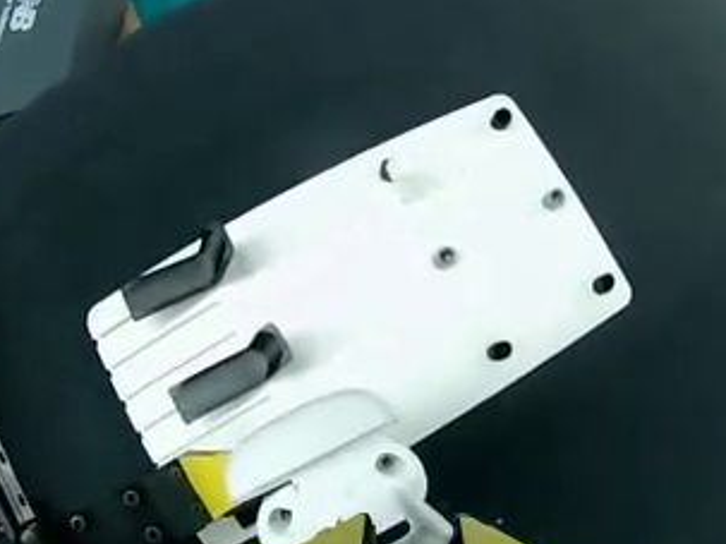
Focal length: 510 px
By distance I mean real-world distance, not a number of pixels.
What's the distance between pixel 382,384 and pixel 288,382?
5.1cm.
What's the distance between pixel 317,221 and pixel 581,68?
22.7cm.
What's the distance between pixel 319,490 and pixel 525,511?
19.4cm.
For this image, determine the depth of pixel 288,382.
26.7cm.
What's the camera's distance to pixel 319,490?
12.4cm.
Is pixel 581,68 nearer to the camera than pixel 125,375, or the other way round?
Pixel 125,375.
is the camera less than 40cm away from pixel 525,511
Return a boolean.
True
